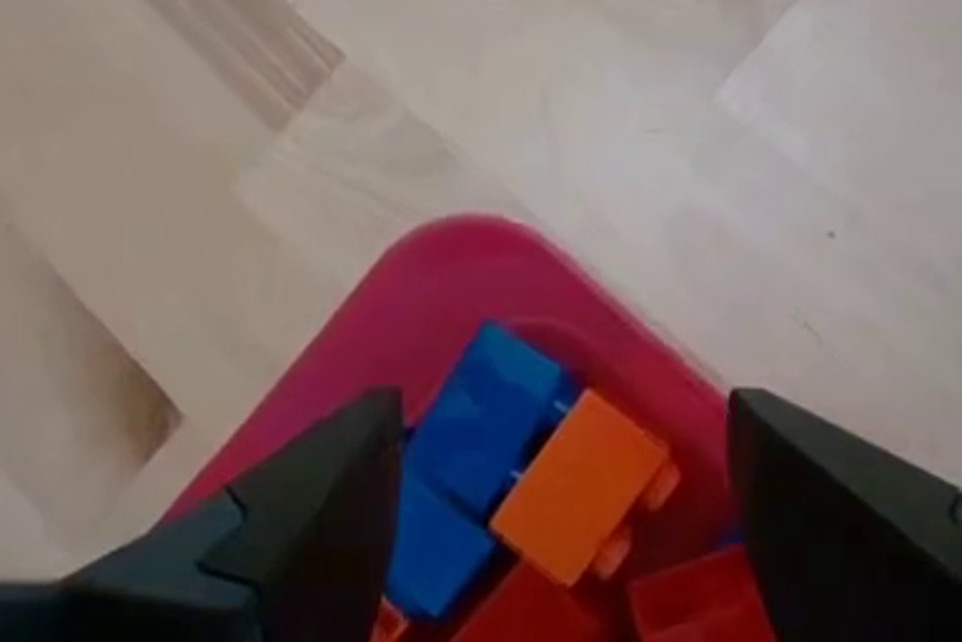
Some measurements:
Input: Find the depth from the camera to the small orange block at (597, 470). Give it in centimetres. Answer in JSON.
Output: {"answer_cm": 14}
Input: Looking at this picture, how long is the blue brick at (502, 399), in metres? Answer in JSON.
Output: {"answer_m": 0.03}
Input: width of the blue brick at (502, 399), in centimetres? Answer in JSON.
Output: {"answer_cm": 2}
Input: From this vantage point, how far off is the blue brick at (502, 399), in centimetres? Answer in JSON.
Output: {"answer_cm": 15}
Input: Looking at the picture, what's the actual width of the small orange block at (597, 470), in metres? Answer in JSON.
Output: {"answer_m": 0.02}
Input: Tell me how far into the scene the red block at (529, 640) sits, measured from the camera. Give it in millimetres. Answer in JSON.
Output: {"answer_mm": 147}
